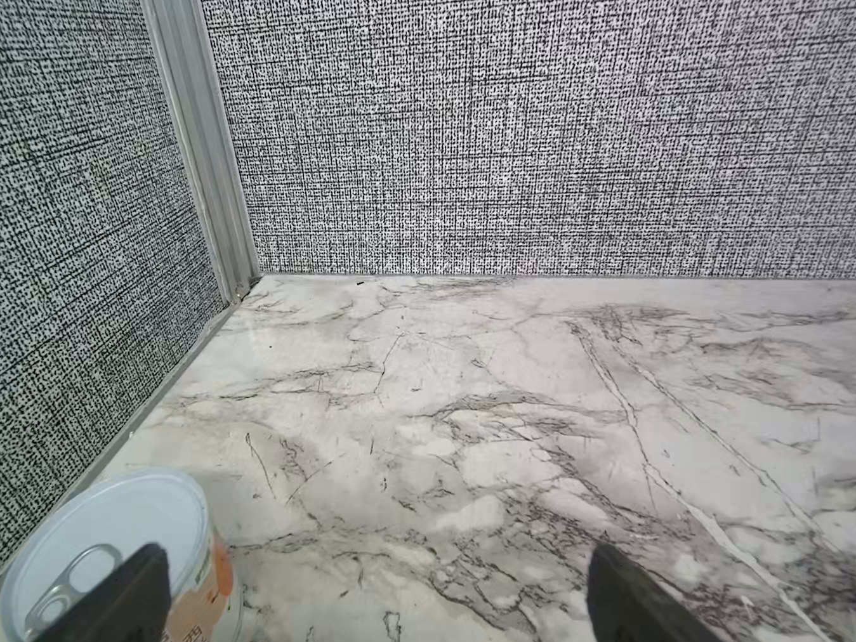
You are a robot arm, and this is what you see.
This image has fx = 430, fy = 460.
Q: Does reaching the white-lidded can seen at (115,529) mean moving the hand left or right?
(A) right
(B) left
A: B
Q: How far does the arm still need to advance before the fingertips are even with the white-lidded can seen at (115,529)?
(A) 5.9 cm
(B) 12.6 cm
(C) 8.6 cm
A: A
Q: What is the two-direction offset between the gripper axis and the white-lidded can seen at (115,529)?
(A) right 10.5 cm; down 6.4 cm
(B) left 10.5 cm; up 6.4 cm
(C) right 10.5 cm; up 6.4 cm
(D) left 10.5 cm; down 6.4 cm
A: D
